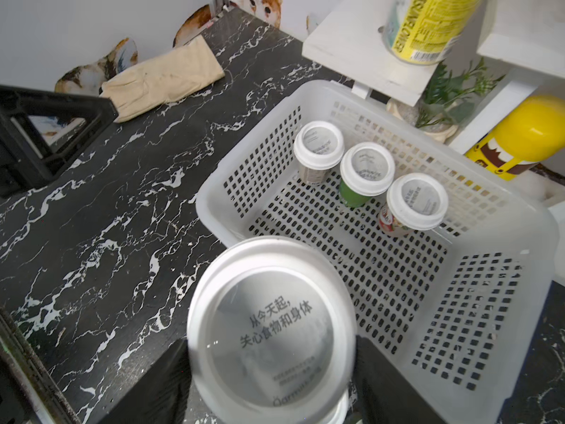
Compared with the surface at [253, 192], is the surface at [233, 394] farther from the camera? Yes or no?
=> No.
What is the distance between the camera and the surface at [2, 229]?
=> Roughly 362 millimetres.
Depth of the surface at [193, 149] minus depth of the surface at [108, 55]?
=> Roughly -69 millimetres.
